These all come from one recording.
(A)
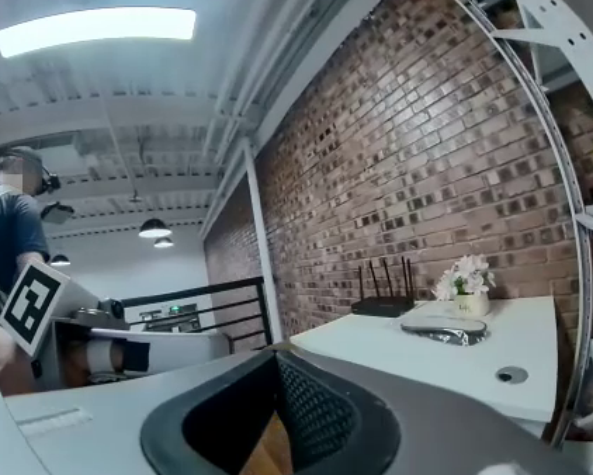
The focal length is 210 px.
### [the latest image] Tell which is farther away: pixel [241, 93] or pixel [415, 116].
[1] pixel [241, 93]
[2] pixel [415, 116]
[1] pixel [241, 93]

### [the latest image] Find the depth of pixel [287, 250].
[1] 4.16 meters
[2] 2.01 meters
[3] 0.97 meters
[2] 2.01 meters

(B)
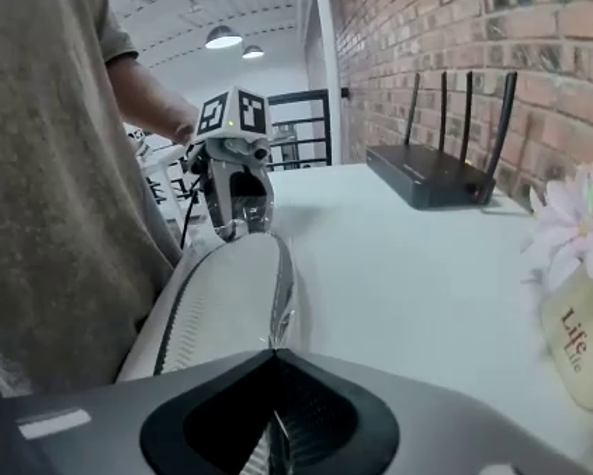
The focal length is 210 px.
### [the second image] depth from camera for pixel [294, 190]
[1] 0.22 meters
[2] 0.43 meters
[2] 0.43 meters

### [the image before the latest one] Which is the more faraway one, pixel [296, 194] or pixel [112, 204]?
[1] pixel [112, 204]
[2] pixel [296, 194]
[1] pixel [112, 204]

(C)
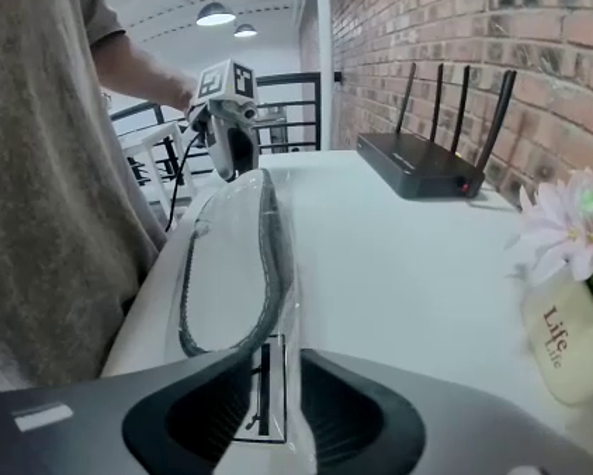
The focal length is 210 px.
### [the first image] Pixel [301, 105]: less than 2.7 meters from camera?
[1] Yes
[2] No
[1] Yes

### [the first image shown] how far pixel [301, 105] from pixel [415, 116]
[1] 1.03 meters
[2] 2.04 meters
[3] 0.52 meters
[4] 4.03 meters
[1] 1.03 meters

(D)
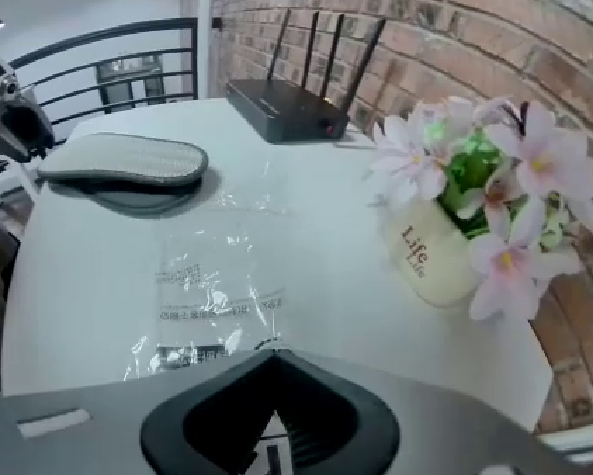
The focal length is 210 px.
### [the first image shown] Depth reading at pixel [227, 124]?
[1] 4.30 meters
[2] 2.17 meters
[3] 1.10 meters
[2] 2.17 meters

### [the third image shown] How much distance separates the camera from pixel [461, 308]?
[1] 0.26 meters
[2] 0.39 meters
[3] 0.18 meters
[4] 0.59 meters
[3] 0.18 meters

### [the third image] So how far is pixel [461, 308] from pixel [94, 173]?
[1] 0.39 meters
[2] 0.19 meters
[1] 0.39 meters

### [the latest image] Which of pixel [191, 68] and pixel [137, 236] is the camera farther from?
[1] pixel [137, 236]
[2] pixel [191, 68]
[2] pixel [191, 68]

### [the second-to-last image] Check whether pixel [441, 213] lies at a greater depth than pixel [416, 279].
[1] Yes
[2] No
[1] Yes

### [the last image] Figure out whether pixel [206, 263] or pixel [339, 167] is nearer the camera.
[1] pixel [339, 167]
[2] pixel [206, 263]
[2] pixel [206, 263]

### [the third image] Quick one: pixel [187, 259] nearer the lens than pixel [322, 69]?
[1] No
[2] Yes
[2] Yes

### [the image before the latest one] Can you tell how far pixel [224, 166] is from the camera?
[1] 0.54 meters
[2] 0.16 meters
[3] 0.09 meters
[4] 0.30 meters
[4] 0.30 meters

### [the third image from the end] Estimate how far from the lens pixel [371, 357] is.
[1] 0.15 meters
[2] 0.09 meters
[1] 0.15 meters

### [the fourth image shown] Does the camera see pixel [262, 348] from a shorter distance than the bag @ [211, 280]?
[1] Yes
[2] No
[1] Yes

